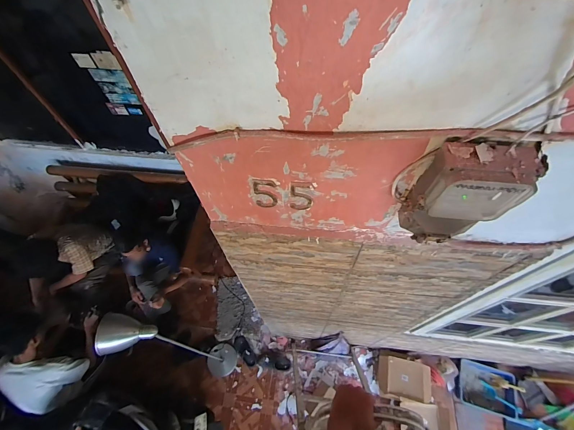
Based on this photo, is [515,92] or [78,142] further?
[78,142]

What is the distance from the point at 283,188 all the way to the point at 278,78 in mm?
242

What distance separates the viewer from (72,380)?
75.13 inches

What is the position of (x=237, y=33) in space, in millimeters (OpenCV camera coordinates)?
(-59, -215, 328)

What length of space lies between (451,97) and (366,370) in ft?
7.640

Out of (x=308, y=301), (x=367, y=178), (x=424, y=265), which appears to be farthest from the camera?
(x=308, y=301)

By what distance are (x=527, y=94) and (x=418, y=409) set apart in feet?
7.424

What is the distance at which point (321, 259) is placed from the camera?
2.715ft

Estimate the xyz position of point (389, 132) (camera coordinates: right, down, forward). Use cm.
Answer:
(15.5, -12.5, 41.9)

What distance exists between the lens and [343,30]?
1.021 feet

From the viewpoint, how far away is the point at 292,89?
381 mm

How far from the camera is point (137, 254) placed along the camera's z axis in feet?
6.417

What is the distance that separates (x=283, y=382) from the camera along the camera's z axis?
2.223 metres

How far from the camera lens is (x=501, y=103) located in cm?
36.1

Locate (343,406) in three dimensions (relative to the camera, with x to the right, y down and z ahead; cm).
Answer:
(12.3, 41.7, 60.2)

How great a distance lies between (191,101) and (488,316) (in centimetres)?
148.9

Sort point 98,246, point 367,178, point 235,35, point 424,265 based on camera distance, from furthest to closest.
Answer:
point 98,246
point 424,265
point 367,178
point 235,35

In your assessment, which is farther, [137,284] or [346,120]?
[137,284]

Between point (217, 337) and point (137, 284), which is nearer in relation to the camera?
point (137, 284)

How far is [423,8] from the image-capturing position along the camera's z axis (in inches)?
11.21

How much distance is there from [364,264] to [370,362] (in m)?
1.767

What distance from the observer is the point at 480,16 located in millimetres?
285

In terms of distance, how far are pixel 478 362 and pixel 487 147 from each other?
2345mm
